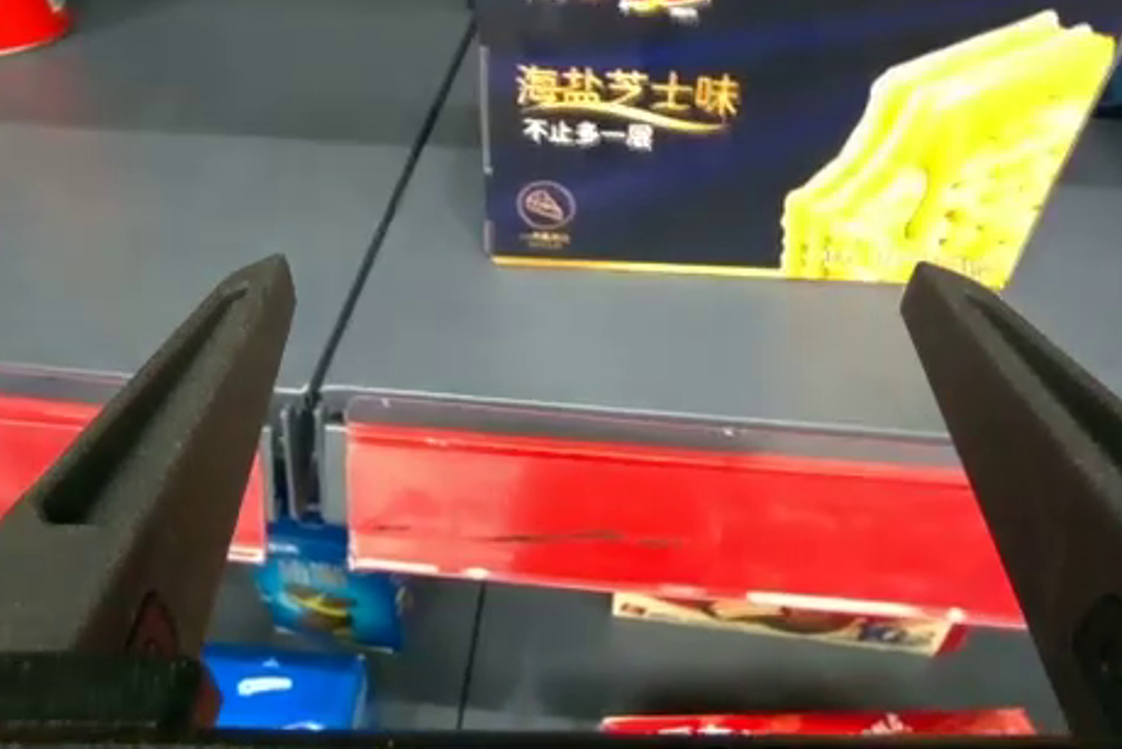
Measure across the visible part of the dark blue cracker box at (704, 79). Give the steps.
Physical size ≈ 16.3 cm
Edge pixels: (483, 72), (1097, 92)
Apparent size = √((1097 - 483)² + (92 - 72)²) = 614 px
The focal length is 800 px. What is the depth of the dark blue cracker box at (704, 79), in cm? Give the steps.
Distance from the camera = focal length · physical size / apparent size = 800 · 16.3 / 614 = 21.2 cm
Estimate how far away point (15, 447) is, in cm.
21.9
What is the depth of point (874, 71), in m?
0.210
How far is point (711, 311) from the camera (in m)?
0.243
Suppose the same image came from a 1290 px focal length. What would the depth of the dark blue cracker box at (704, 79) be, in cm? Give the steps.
Distance from the camera = focal length · physical size / apparent size = 1290 · 16.3 / 614 = 34.2 cm
